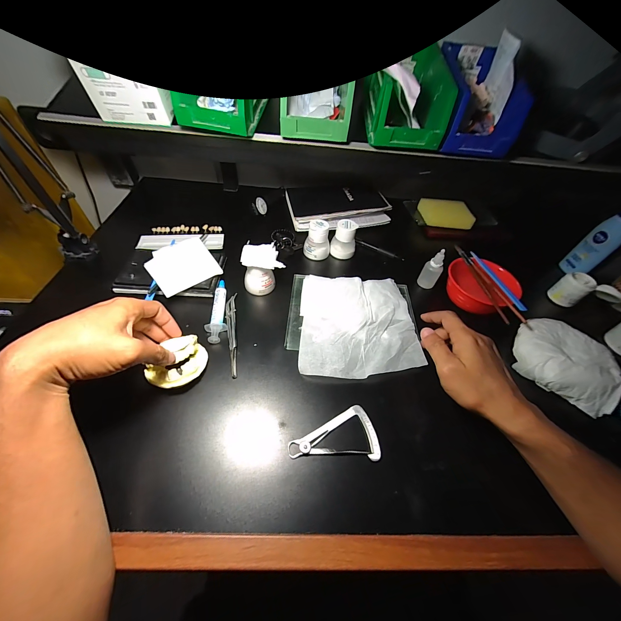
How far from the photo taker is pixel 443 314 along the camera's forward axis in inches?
13.56

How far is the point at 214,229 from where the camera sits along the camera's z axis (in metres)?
0.53

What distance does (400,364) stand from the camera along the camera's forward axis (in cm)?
36.8

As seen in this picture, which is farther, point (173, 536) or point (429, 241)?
point (429, 241)

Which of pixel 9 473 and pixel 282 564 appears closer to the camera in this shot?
pixel 9 473

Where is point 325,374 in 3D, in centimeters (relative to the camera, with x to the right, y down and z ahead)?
(2.0, 8.4, 34.7)

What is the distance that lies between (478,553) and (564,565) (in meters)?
0.08

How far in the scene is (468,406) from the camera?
284 millimetres

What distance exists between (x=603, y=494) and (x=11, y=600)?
1.484 feet

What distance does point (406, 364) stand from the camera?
0.37m

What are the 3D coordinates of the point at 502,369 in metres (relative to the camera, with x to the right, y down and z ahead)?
(0.215, 0.067, 0.296)

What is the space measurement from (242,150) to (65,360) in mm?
647

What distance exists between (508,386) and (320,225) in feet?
1.17

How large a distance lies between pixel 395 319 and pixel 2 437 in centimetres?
42.3

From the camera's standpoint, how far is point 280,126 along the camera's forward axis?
1.252ft

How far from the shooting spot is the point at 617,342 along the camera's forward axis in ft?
1.34

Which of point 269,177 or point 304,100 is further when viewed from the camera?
point 269,177

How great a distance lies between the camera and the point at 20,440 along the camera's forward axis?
0.19 metres

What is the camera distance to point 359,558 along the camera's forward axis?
0.24 metres

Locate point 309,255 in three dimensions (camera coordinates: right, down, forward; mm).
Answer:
(-2, -106, 506)

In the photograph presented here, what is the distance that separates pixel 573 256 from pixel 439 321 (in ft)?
1.34

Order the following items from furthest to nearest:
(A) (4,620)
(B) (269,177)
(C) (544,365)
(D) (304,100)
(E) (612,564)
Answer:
1. (B) (269,177)
2. (D) (304,100)
3. (C) (544,365)
4. (E) (612,564)
5. (A) (4,620)

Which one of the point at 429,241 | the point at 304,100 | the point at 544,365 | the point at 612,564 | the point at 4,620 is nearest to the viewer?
the point at 4,620
